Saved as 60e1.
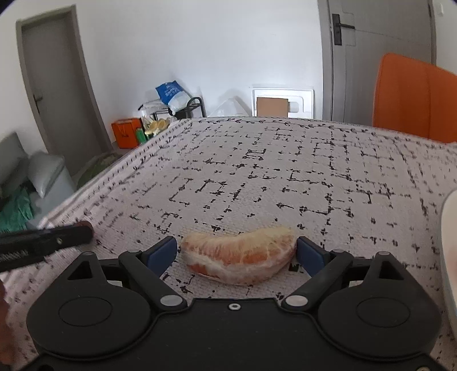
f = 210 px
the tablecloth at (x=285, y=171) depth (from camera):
23.2 centimeters
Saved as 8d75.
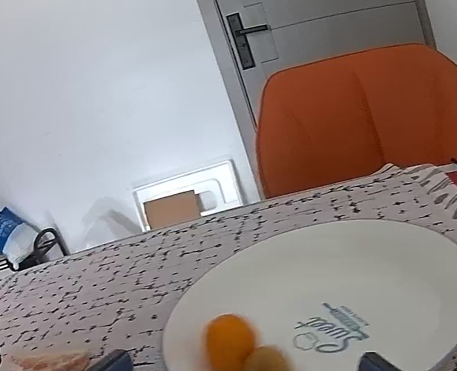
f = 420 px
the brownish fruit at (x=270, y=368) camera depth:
21.7 centimeters
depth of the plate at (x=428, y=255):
26.4 centimeters
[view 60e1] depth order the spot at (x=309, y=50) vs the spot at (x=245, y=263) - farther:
the spot at (x=309, y=50)
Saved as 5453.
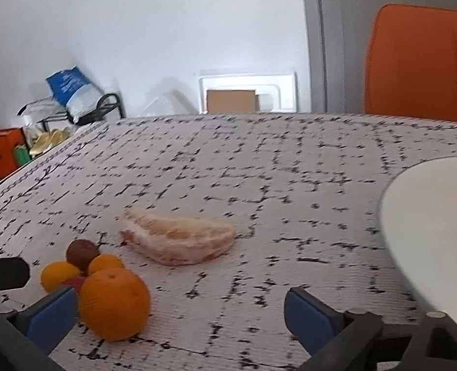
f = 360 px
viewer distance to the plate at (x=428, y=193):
23.4 centimeters
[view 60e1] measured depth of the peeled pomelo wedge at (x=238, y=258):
12.9 centimeters
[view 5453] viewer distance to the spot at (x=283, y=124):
45.0 centimeters
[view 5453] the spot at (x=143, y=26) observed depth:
165.0 centimeters
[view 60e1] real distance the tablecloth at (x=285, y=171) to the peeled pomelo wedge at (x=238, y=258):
13.2 centimeters
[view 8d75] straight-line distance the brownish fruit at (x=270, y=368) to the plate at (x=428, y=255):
13.6 centimeters
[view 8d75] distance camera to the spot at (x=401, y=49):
76.7 centimeters
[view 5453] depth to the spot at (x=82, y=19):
169.2 centimeters
